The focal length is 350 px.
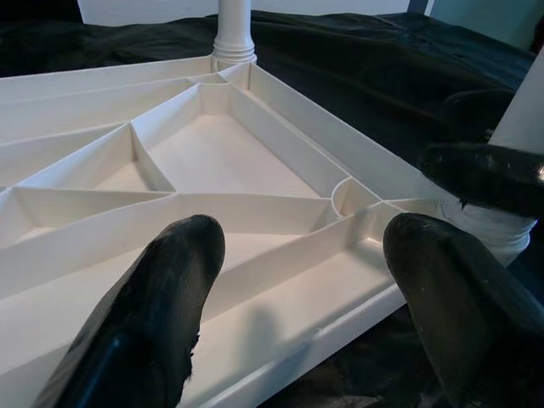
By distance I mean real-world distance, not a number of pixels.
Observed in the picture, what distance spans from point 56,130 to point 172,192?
15.1 cm

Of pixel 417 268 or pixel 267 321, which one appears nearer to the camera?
pixel 417 268

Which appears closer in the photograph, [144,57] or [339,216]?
[339,216]

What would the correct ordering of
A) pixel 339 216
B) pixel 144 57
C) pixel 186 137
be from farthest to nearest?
pixel 144 57 > pixel 186 137 > pixel 339 216

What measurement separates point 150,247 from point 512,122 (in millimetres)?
193

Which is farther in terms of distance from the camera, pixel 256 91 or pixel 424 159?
pixel 256 91

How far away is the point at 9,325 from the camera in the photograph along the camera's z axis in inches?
6.61

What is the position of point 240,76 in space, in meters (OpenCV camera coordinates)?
(-0.040, -0.143, 0.387)

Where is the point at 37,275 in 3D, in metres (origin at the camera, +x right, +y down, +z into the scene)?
(-0.129, 0.039, 0.185)

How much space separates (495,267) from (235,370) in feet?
0.43

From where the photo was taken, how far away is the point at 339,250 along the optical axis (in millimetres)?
221

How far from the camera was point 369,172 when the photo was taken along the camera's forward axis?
27.6 centimetres

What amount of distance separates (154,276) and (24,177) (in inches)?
9.21

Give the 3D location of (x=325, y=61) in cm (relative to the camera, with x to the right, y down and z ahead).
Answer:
(7.2, -20.6, 49.7)

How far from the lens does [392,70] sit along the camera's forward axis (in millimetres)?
468

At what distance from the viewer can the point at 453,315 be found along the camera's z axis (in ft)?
0.23

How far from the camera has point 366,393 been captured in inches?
6.83

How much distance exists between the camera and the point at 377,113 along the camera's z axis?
41.1 cm

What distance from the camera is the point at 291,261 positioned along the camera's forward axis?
19.7 cm

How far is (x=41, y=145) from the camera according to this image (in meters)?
0.25

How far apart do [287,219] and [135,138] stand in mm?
142

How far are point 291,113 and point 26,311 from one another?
10.39 inches

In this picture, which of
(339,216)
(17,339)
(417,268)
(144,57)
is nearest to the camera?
(417,268)
